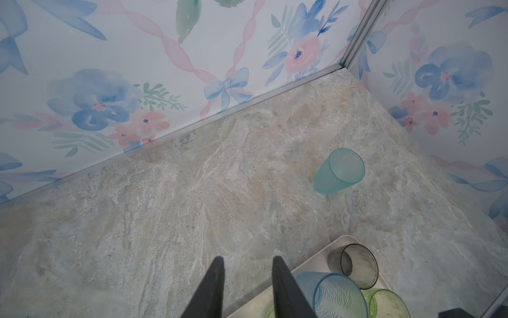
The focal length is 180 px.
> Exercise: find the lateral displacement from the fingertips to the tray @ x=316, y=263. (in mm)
right by 153 millimetres
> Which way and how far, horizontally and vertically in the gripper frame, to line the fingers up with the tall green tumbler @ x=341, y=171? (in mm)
right by 197 millimetres and down by 104 millimetres
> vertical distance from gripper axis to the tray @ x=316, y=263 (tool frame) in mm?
down by 294 millimetres
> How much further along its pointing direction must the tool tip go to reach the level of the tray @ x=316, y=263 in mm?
roughly 206 millimetres
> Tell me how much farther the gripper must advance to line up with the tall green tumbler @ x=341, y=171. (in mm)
roughly 272 millimetres
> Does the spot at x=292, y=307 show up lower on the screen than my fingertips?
yes
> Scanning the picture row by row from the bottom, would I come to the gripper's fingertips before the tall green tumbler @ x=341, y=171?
yes
